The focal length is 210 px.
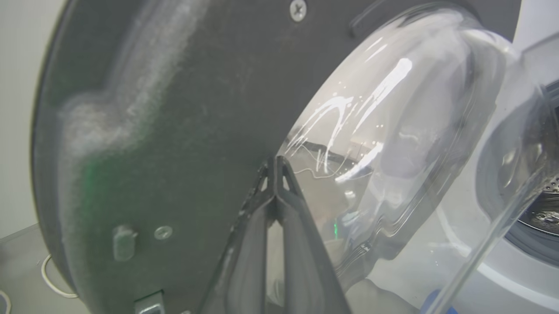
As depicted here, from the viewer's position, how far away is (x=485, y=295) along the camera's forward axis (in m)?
0.40

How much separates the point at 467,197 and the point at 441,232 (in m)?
0.09

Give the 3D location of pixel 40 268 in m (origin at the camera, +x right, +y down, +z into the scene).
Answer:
(-0.607, 0.302, 0.510)

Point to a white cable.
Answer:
[51, 284]

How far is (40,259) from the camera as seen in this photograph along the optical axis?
52.1 centimetres

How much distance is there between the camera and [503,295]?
38.2cm

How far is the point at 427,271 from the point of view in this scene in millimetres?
468

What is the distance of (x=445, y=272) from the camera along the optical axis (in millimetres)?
443

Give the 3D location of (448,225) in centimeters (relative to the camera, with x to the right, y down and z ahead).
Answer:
(34.3, 15.0, 42.1)

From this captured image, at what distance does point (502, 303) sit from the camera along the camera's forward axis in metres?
0.39

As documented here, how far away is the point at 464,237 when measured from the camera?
41.0cm

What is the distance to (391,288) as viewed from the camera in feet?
1.79
